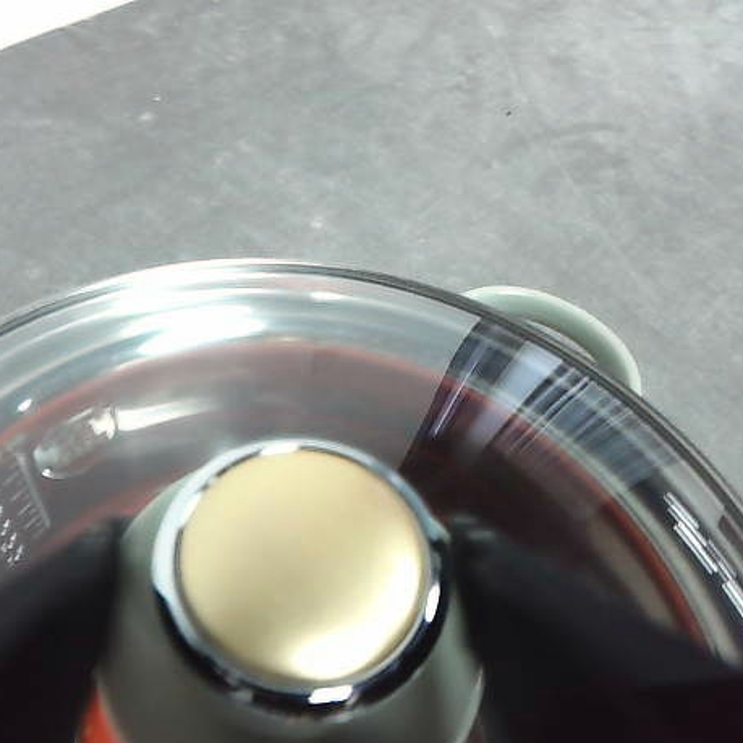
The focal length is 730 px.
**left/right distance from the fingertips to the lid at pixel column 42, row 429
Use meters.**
Left by 0.070 m.

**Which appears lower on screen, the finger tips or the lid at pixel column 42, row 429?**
The finger tips.

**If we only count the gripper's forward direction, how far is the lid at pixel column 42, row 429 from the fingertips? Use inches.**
3.1 in.

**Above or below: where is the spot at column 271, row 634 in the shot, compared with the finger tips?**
Below.

